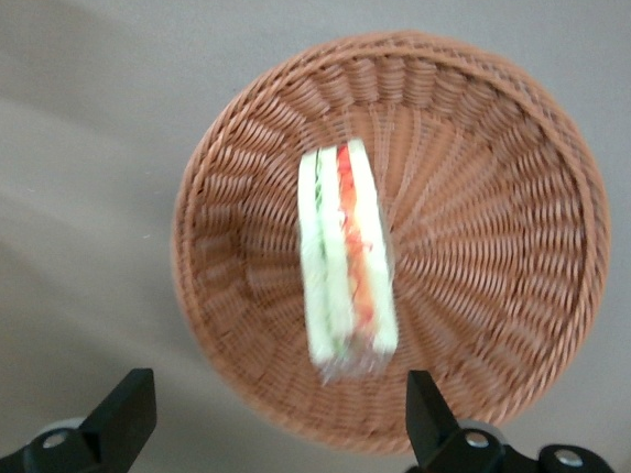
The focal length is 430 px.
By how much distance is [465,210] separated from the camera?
1.030 ft

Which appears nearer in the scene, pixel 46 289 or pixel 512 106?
pixel 512 106

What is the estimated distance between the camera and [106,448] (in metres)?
0.114

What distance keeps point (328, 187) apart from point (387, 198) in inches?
2.37

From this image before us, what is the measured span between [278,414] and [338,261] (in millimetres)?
143

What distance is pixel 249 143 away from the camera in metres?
0.299

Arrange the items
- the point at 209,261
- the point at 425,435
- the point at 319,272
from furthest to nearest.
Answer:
the point at 209,261, the point at 319,272, the point at 425,435

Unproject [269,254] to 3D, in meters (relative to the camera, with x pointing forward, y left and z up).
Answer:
(0.336, 0.036, -0.014)

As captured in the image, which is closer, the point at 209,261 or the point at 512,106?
the point at 512,106

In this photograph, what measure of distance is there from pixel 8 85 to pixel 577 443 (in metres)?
0.551

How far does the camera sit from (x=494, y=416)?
0.982ft

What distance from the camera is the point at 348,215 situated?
0.851 ft

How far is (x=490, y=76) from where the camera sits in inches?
10.23

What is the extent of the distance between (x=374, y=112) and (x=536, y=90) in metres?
0.105

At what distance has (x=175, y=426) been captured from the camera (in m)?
0.383

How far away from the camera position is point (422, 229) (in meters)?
0.317

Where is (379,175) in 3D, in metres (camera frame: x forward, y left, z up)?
(0.313, -0.047, 0.045)

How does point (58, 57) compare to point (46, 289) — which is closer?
point (58, 57)

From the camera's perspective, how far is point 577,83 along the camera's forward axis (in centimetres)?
30.7

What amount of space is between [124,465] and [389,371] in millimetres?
248

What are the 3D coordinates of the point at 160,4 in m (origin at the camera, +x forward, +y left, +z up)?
(0.318, 0.116, 0.173)

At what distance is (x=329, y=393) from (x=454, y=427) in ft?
0.773

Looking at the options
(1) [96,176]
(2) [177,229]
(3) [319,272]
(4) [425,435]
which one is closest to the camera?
(4) [425,435]
